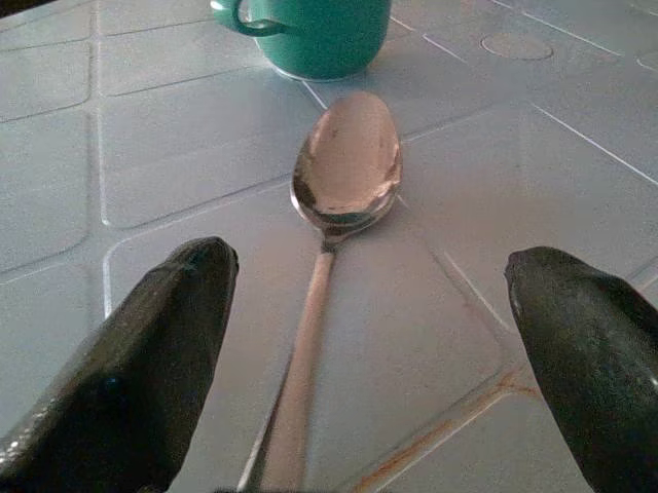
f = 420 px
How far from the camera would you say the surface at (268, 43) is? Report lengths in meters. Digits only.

0.223

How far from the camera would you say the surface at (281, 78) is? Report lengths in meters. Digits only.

0.253

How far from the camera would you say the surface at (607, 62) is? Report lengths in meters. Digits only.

0.301

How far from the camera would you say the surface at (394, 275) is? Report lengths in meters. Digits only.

0.141

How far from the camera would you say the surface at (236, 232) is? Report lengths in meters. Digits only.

0.153

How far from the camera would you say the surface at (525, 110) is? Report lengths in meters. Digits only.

0.238

